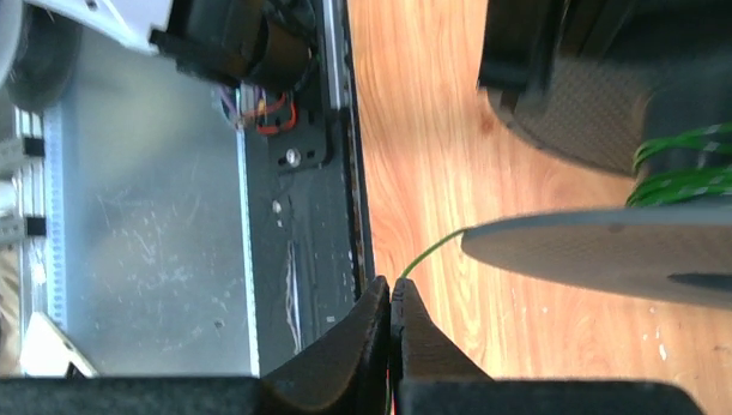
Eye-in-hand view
How much more distant than the point at <413, 172> is the point at <151, 126>? Use meters. -> 0.20
Out of the point at <224, 13> and the point at <298, 151>, which is closer in? -> point at <224, 13>
Taking the point at <671, 53> as the closer one, how much farther is the point at <376, 230>? Use meters. -> 0.33
Say how far the point at <224, 13> is from the point at <376, 230>. Use meters. -> 0.20
camera to the point at <609, 62> distance pls
Use meters. -> 0.12
What is the Euclidean distance between the point at <413, 172> and the point at <151, 126>? Use meters. -> 0.36
